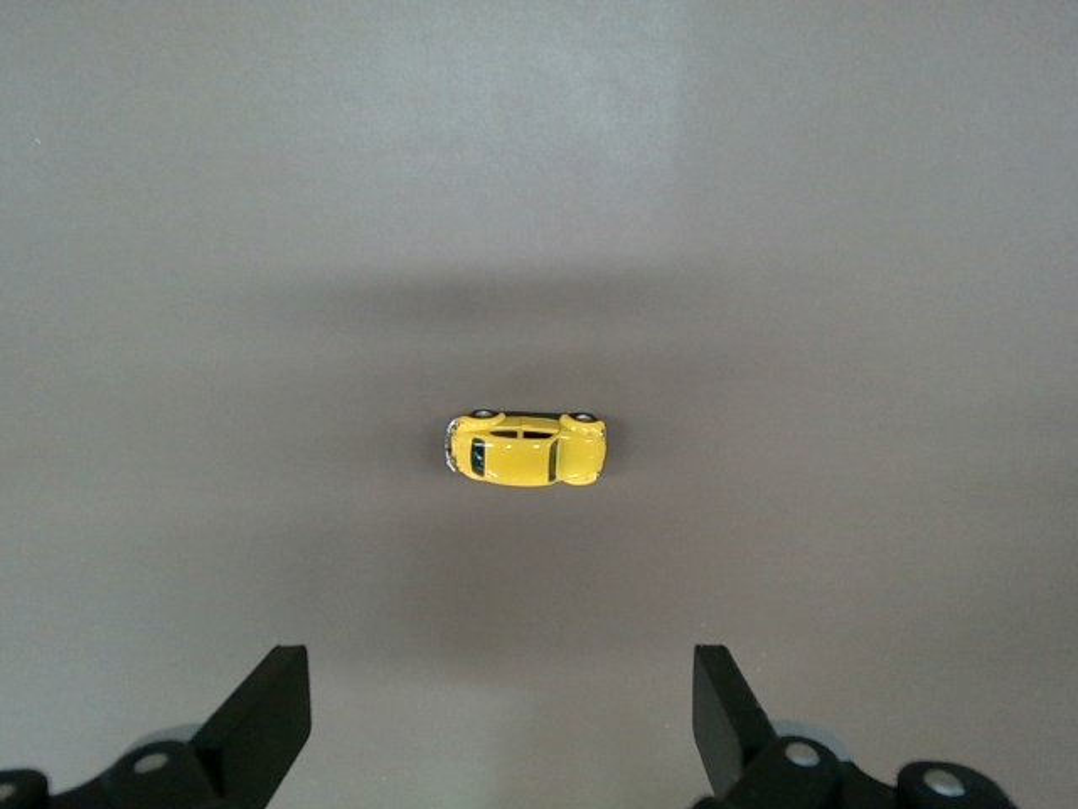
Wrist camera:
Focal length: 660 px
### What is the longest dimension of the yellow car? (Unit: inches) Return JSON.
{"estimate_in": 4.3}

### Width across the yellow car, please. (Unit: inches) Return JSON.
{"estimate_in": 1.9}

